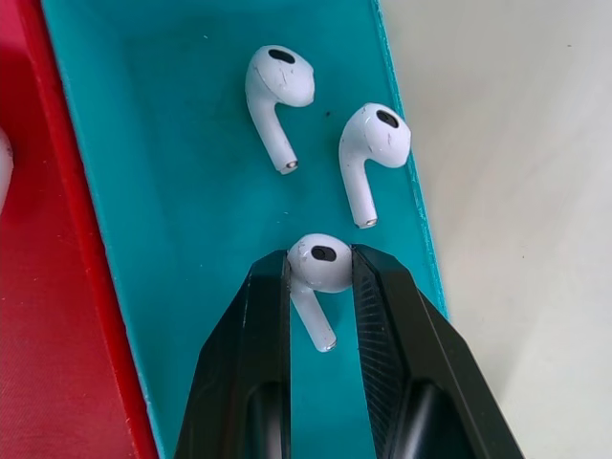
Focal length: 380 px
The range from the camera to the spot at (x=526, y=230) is 6 inches.
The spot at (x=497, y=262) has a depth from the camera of 6 inches.
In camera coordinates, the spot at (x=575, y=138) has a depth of 6 inches.
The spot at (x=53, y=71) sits 4 inches from the camera.
